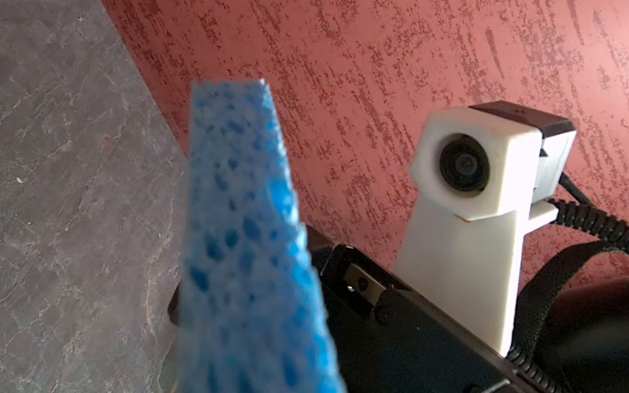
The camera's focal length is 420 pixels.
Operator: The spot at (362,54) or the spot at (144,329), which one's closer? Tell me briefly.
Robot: The spot at (144,329) is nearer.
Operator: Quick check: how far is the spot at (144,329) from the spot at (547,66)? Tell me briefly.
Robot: About 575 millimeters, straight-line.
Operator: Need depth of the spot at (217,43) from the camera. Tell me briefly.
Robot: Maybe 613 millimeters.
